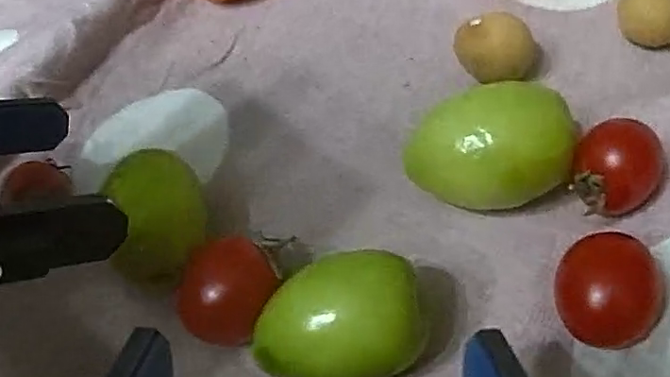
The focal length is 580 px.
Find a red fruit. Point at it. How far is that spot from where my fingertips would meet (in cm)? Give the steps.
Where the fingertips would meet: at (330, 352), depth ≈ 12.9 cm
Red fruit: at (228, 282), depth ≈ 15.4 cm
Forward = object depth − fingertip depth = 15.4 − 12.9 = 2.5 cm
Right of the fingertips ≈ -2.7 cm
Down from the fingertips ≈ -1.3 cm
Total distance = √(forward² + right² + down²) = √(2.5² + (-2.7)² + (-1.3)²) = 3.9 cm
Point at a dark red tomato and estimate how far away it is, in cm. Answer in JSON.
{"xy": [611, 290], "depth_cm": 12.7}
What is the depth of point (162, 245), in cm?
16.4
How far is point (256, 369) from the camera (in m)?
0.160
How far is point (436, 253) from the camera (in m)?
0.169
